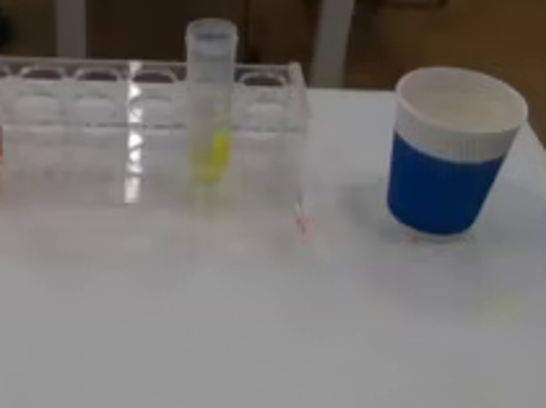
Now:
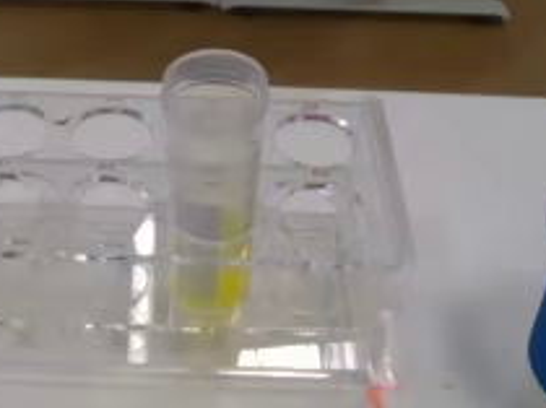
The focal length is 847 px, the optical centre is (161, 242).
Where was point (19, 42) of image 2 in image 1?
hidden
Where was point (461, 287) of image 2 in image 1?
[353, 180]
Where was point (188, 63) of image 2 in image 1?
[199, 26]
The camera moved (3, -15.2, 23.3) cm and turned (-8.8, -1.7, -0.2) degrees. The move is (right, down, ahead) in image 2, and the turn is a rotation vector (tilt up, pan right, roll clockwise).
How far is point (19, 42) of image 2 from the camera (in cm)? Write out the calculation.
Match in image 1: hidden, so can't triangulate
Depth ~ 166.9 cm
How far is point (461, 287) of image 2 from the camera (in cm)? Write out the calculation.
Match in image 1: (353, 180)
Lens distortion: small
Corrected for the turn = (353, 180) rotated by (8.8, 1.7, 0.2) degrees = (385, 46)
Shift in y = 46 - 287 = -241 px
Pixels from centre = 46 - 242 = -196 px
Depth = (focal length * move down - pixels from centre * move ahead) / shift = (847 * (-15.2) - (-196) * 23.3) / (-241) = (-12874.4 - (-4566.8)) / (-241) = -8307.6 / (-241) = 34.5 cm
